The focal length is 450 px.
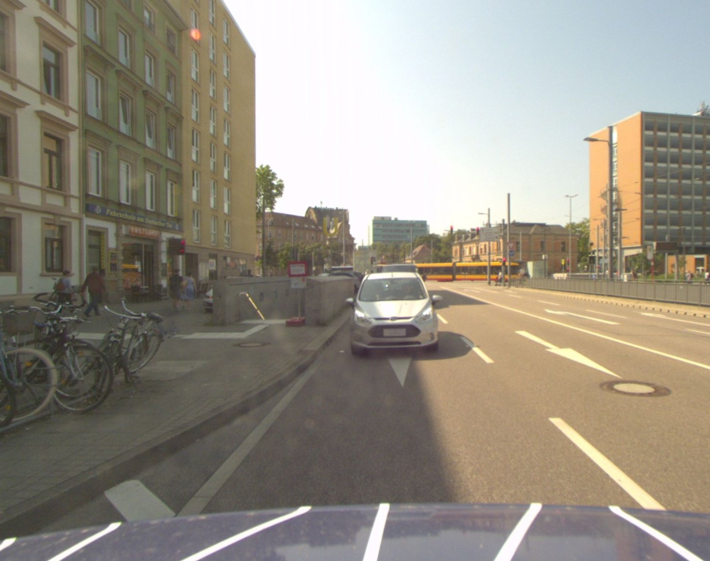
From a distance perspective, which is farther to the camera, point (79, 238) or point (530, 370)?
point (79, 238)

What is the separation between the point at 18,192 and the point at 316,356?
14.4m

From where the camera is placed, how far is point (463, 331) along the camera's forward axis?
38.9ft

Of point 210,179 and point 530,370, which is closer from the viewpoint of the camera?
point 530,370

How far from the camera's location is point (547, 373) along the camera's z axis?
6865mm

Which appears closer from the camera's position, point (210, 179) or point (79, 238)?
point (79, 238)

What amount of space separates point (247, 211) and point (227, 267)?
6916 mm

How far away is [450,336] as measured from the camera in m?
11.3

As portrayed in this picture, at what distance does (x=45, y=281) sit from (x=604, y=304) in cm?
2409

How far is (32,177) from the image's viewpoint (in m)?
17.3

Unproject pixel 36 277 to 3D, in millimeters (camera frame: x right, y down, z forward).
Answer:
(-11739, -131, 17519)

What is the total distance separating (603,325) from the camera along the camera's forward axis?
1245cm

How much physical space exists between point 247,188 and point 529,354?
1443 inches

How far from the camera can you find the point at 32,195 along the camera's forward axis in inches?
685

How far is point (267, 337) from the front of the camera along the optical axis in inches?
443

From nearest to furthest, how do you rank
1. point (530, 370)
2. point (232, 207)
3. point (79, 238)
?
point (530, 370) < point (79, 238) < point (232, 207)

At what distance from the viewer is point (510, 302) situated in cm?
2150

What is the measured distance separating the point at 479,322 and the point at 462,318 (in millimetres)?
1281

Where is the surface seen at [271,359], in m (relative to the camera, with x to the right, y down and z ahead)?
(-1.54, 1.49, 8.54)

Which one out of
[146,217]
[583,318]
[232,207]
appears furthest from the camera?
[232,207]

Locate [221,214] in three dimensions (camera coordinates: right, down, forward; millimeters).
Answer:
(-10042, -5073, 35171)

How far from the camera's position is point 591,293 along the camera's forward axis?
2544 centimetres

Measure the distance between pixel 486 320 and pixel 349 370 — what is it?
24.4 feet
